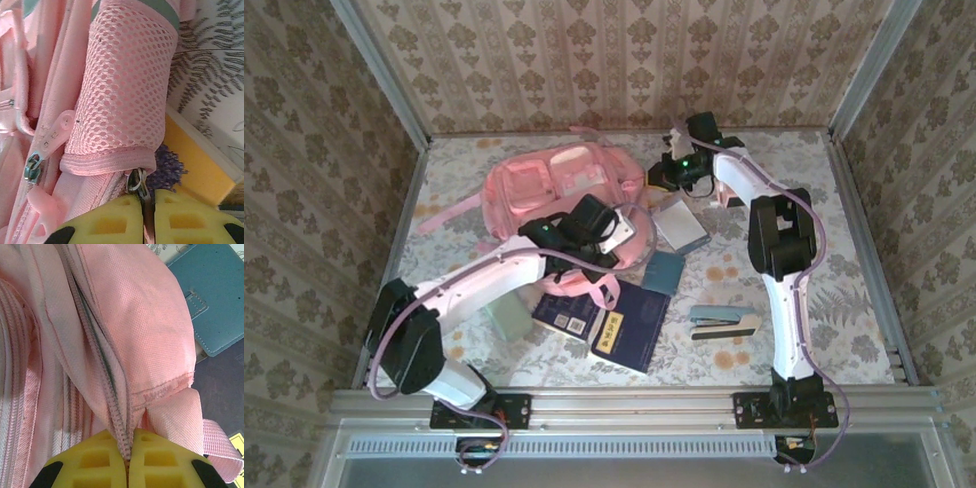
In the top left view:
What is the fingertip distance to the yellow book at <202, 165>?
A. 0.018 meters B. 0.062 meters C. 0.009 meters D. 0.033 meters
B
